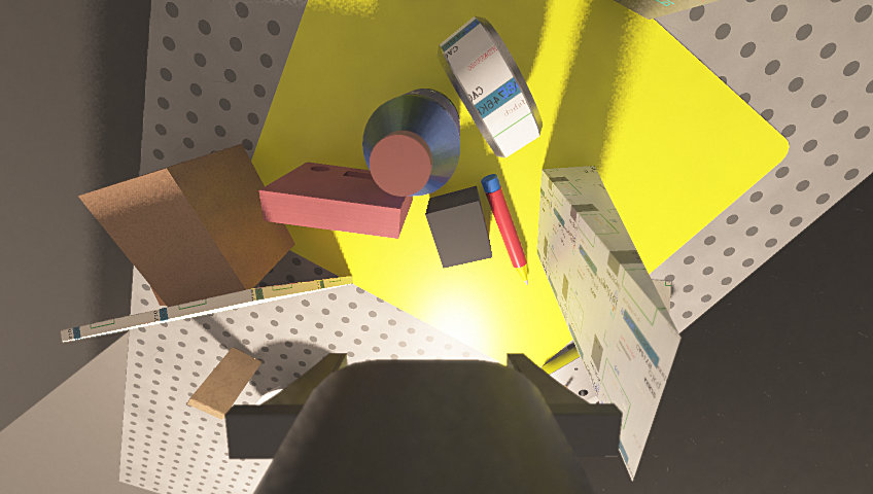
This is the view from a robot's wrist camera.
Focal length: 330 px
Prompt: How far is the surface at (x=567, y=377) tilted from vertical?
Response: ~90°.

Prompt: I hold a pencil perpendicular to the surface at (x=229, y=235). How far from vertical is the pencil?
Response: ~90°.

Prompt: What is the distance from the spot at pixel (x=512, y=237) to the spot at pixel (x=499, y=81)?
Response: ~15 cm.

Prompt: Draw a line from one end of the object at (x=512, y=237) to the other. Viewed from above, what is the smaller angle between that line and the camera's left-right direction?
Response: ~67°.

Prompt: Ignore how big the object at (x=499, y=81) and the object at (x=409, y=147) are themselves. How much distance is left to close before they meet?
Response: ~1 cm.

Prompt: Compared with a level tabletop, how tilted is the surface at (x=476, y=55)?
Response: ~34°.

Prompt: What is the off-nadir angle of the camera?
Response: ~28°.

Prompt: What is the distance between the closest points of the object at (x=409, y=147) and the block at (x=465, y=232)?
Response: ~3 cm.

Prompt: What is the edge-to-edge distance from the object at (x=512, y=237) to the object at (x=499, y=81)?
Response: ~3 cm.

